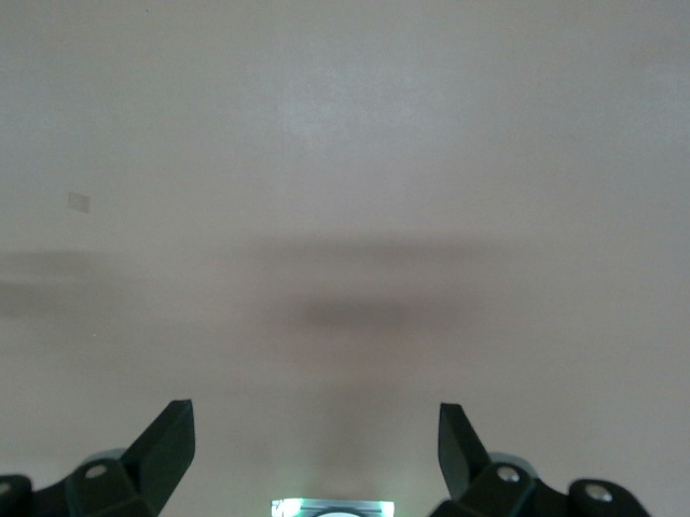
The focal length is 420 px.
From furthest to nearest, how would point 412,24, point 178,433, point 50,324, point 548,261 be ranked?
point 50,324 > point 548,261 > point 412,24 > point 178,433

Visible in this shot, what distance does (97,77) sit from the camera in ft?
1.729

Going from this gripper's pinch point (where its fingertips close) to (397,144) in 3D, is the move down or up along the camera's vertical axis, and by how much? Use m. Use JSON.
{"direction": "up", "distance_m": 0.209}

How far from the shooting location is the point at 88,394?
0.629 metres

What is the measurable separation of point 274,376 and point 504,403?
34.3cm

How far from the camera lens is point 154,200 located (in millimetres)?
561

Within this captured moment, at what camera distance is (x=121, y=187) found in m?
0.558

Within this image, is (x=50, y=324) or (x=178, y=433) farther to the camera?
(x=50, y=324)

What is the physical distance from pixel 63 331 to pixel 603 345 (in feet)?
2.574

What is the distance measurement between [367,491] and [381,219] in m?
0.434

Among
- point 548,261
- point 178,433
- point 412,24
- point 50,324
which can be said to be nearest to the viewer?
point 178,433

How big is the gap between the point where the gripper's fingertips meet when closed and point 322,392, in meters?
0.476

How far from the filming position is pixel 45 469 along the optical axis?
0.661 m

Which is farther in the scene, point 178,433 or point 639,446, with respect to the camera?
point 639,446

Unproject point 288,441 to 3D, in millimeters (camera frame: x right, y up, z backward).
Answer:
(-91, -279, -640)

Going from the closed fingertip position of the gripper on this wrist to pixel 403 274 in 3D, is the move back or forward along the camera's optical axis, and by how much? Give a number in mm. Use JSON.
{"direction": "forward", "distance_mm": 412}

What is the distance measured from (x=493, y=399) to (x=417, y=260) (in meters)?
0.243

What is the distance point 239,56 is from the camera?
0.518 metres

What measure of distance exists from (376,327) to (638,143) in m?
0.419

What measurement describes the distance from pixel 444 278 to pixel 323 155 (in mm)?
233

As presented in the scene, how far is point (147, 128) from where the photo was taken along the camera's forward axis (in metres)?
0.540

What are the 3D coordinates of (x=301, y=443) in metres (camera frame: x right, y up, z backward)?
(-0.071, -0.282, -0.640)

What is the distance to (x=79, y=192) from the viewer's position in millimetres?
561

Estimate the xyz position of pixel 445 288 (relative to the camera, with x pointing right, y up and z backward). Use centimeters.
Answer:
(13.6, -3.9, -57.9)

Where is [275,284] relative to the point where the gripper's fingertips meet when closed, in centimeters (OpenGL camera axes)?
(-9.0, 2.5, -42.0)

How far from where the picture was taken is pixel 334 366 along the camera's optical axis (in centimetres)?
61.0
